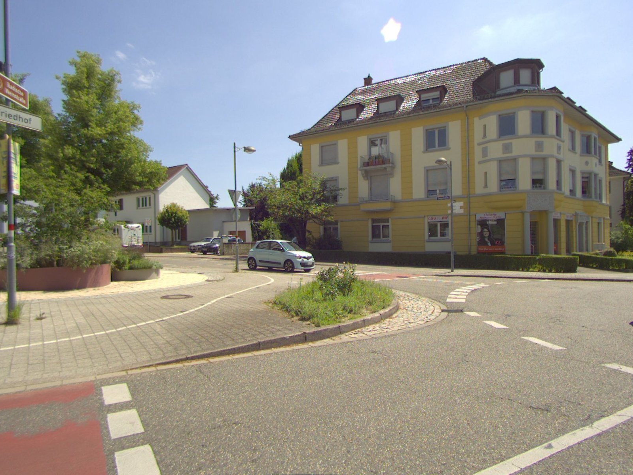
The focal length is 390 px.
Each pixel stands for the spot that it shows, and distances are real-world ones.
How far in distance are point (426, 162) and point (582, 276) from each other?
14.6 metres

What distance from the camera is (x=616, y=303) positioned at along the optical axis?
9.38 metres

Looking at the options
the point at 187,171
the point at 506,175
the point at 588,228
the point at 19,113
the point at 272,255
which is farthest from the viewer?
the point at 187,171

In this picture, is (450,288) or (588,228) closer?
(450,288)

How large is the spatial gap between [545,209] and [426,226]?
10.4m

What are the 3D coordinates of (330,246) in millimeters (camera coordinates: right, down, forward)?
(1089, 712, 30500)

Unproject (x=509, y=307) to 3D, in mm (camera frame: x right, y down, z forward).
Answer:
(4534, 1589, 9235)

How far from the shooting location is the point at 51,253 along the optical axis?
34.2 ft

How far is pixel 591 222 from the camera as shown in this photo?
3552 centimetres

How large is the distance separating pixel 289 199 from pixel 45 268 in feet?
61.6

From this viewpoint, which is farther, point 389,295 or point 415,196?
point 415,196

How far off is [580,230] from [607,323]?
101ft

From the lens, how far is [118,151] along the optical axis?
24139 mm

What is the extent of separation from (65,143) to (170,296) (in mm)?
18833

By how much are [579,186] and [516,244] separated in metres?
14.6

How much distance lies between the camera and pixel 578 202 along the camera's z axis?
32.7 metres

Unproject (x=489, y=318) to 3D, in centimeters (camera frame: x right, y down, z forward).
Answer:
(346, 155, 785)

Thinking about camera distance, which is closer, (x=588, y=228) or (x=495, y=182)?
(x=495, y=182)

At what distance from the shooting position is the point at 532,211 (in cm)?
2721

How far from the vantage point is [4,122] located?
6.35m

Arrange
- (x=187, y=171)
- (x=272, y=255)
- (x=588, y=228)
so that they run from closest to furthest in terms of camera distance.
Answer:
1. (x=272, y=255)
2. (x=588, y=228)
3. (x=187, y=171)

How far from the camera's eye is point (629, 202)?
46.1 meters

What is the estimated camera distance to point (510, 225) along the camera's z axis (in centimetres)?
2706
